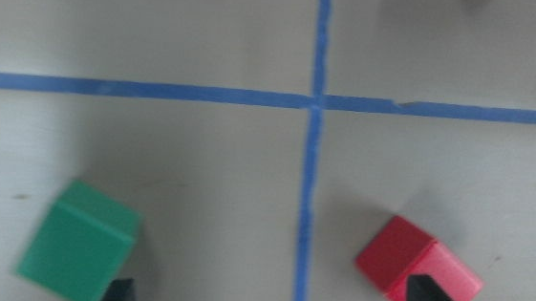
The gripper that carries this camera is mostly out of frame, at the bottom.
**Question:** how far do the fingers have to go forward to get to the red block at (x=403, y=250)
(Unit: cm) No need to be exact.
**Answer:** approximately 13 cm

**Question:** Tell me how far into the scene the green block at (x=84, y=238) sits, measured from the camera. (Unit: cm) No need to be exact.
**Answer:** approximately 25 cm

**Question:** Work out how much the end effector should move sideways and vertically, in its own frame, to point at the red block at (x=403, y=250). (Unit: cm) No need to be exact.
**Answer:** right 10 cm, down 4 cm

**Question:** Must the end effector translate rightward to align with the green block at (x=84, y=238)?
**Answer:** no

